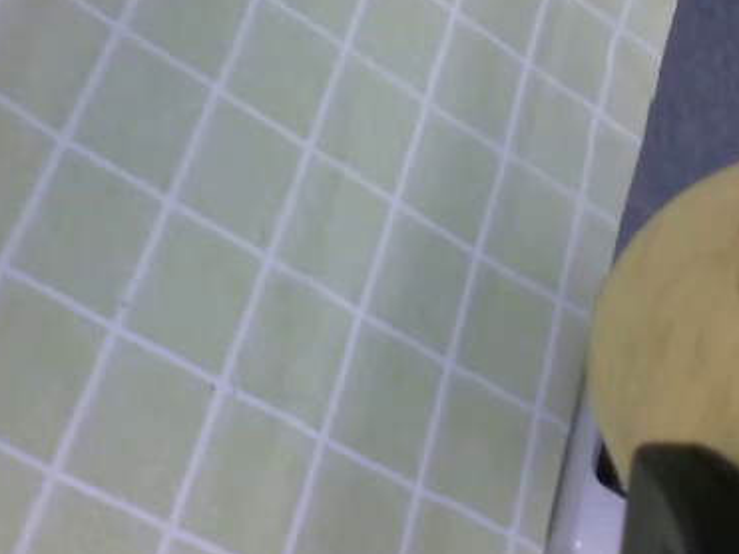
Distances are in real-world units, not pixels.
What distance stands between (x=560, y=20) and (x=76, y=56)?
0.24 m

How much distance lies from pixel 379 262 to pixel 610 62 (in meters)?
0.18

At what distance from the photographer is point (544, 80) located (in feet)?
1.74

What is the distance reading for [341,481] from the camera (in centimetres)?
40.6

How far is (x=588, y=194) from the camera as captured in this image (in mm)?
523

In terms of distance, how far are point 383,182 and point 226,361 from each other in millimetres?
104

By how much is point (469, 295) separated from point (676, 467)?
0.35m

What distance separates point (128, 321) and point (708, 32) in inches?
54.08

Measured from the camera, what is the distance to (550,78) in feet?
1.75

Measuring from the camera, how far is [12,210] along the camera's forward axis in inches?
14.46

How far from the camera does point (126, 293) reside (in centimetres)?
38.1

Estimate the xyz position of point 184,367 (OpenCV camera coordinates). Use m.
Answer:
(-0.059, 0.029, 0.385)

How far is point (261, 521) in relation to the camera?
38.4 centimetres

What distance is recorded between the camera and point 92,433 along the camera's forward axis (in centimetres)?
36.0

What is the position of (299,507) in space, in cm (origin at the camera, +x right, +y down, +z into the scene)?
(-2.3, 7.4, 39.4)

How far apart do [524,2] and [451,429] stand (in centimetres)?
20.5

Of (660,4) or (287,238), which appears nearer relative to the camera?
(287,238)

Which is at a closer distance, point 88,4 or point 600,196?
point 88,4

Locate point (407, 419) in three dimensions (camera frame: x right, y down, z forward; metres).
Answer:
(0.013, 0.050, 0.429)

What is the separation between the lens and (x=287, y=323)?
41.3cm

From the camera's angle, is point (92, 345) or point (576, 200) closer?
point (92, 345)
